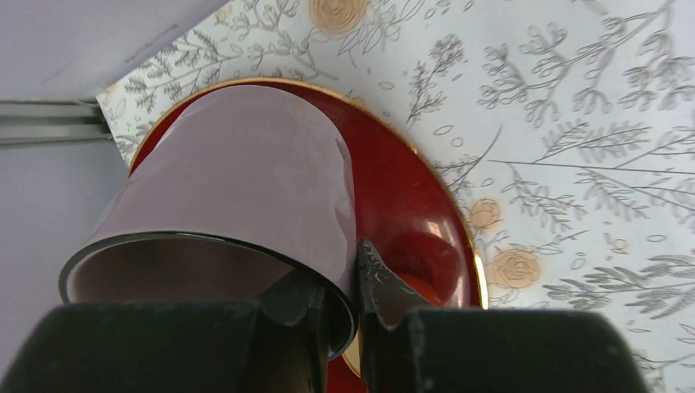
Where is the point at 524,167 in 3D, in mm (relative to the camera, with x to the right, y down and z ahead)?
(102, -19, 204)

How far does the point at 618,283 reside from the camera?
201mm

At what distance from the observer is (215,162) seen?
0.330ft

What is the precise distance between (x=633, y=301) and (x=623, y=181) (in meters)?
0.071

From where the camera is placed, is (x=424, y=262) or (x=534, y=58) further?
(x=424, y=262)

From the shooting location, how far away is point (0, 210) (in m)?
0.274

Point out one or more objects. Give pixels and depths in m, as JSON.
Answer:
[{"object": "pale pink mug", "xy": [246, 172], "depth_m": 0.100}, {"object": "red plate", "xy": [393, 188], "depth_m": 0.230}]

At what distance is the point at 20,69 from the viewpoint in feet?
0.811

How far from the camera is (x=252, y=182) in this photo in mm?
99

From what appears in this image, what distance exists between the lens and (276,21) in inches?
9.37

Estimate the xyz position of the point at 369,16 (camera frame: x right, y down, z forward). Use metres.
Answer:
(0.012, -0.113, 0.216)

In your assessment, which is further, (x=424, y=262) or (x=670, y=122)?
(x=424, y=262)

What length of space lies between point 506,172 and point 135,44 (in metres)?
0.281

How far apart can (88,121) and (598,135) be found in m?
0.411

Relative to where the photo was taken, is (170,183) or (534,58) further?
(534,58)

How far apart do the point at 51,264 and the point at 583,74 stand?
40.8cm

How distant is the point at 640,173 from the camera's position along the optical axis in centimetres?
18.5

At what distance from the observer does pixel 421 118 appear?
219 mm
